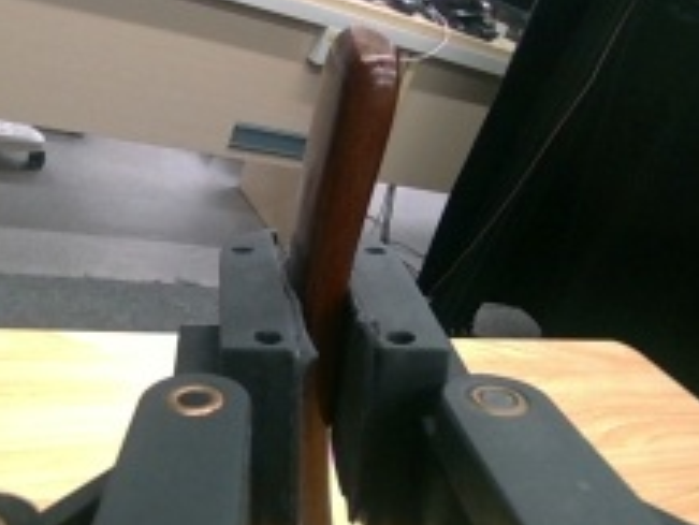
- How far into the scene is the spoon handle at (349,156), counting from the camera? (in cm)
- Approx. 8.6 cm.
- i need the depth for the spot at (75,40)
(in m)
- Approx. 1.307 m.
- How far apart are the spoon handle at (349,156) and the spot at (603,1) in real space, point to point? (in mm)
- Approx. 1582 mm.
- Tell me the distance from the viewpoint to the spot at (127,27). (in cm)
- Approx. 134.2 cm.
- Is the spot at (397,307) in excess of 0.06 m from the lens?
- Yes.
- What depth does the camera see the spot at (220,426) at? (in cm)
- Approx. 6.7 cm.
